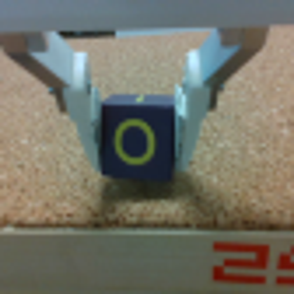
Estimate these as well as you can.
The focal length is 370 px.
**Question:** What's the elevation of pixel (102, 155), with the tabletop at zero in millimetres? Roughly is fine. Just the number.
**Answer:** 16

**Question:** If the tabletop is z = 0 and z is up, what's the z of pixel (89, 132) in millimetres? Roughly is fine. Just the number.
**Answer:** 34

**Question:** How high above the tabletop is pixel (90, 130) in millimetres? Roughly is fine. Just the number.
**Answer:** 35

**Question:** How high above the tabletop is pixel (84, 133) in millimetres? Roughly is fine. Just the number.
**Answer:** 33

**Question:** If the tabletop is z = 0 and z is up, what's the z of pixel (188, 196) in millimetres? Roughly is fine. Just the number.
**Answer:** 0

